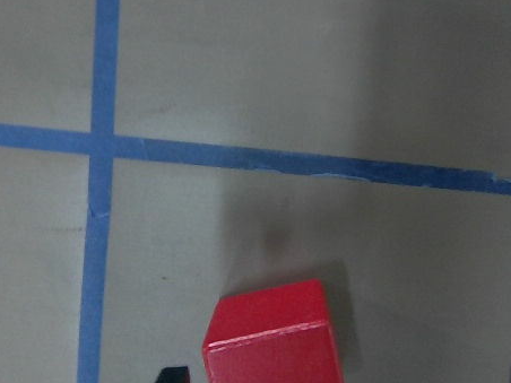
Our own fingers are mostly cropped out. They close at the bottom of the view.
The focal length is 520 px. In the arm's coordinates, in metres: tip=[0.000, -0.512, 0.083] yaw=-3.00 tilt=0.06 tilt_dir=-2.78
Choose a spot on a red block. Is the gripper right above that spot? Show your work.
Red block: pixel (269, 348)
Spot straight below the gripper: (334, 331)
Offset right in the image ≈ -0.025 m
Offset up in the image ≈ -0.006 m
Image right, in the arm's axes = (cos(yaw), sin(yaw)) = (cos(-3.00), sin(-3.00)) = (-0.990, -0.141)
Image up, in the arm's axes = (-sin(yaw), cos(yaw)) = (0.141, -0.990)
Move = offset right * image right + offset up * image up = -0.025 * (-0.990, -0.141) + (-0.006) * (0.141, -0.990) = (0.024, 0.009) m
Goal = tip + move = (0.000, -0.512) + (0.024, 0.009) = (0.024, -0.503) m
Distance to move = sqrt(0.024^2 + 0.009^2) = 0.026 m
Lined up (within 0.02 m)? 0.026 >= 0.02, so no
